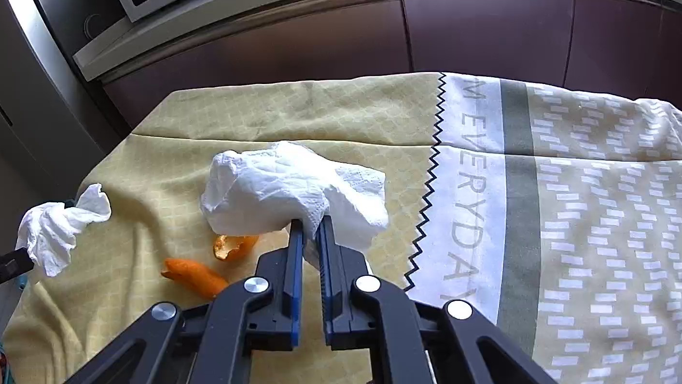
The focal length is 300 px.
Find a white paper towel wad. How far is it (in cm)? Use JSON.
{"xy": [253, 194], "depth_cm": 11.5}
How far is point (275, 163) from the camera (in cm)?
12.7
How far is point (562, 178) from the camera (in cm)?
13.6
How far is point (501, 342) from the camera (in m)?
0.048
